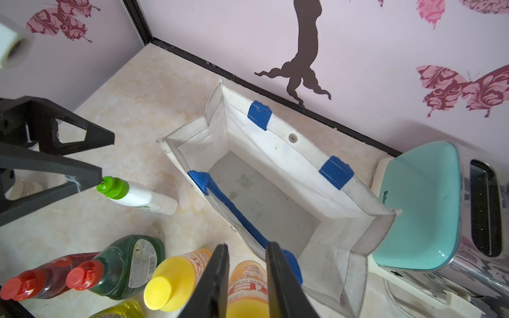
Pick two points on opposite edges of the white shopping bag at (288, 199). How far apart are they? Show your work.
Actual size ≈ 28.8 cm
Edge pixels: (186, 123), (366, 258)
Apparent size = √((366 - 186)² + (258 - 123)²) = 225 px
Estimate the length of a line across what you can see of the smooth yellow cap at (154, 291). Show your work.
Actual size ≈ 2.7 cm
Edge pixels: (144, 289), (170, 296)
Apparent size = √((170 - 144)² + (296 - 289)²) = 27 px
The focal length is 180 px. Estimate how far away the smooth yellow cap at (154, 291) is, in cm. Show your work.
Depth = focal length × actual size / apparent size = 180 × 2.7 / 27 = 18.0 cm
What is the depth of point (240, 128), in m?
0.359
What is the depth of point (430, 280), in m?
0.301
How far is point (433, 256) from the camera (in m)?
0.273
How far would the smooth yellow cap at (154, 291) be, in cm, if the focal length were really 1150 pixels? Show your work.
Depth = focal length × actual size / apparent size = 1150 × 2.7 / 27 = 115.0 cm
